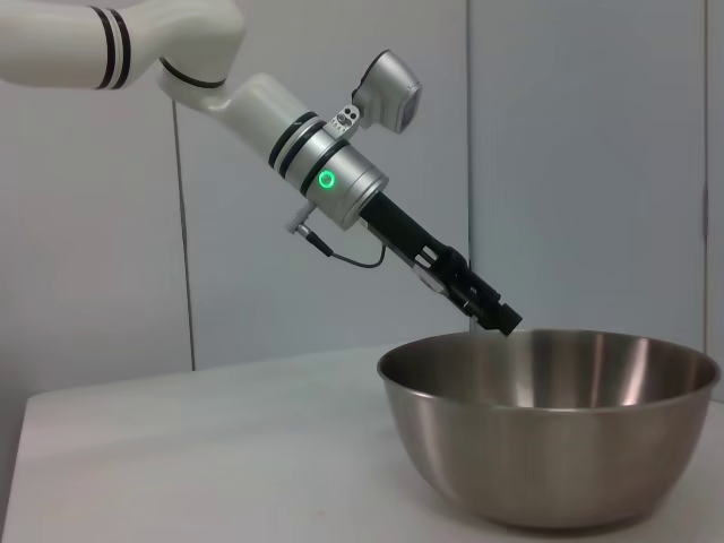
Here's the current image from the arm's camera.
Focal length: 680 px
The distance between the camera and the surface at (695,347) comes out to sixty-eight centimetres.
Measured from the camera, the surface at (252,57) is eighty-three centimetres away.
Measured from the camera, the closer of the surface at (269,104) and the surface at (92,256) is the surface at (269,104).
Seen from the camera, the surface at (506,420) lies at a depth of thirty-eight centimetres.
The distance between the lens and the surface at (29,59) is forty-three centimetres.
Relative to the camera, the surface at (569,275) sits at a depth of eighty-one centimetres.
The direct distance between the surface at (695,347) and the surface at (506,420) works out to thirty-eight centimetres.
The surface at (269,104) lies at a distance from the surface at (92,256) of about thirty-eight centimetres.
